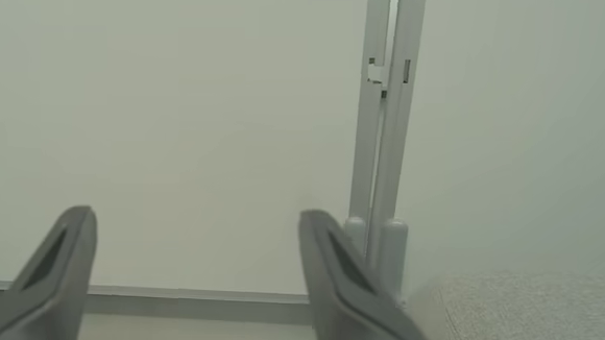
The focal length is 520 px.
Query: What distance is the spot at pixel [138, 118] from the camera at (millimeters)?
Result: 817 millimeters
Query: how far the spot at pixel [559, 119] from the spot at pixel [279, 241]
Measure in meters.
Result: 0.466 meters
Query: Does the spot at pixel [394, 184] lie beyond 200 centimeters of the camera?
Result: No
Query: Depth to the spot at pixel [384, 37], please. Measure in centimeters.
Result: 81.9 centimeters
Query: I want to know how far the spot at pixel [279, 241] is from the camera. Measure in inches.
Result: 35.9 inches
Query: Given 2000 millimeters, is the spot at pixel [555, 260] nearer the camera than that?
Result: Yes
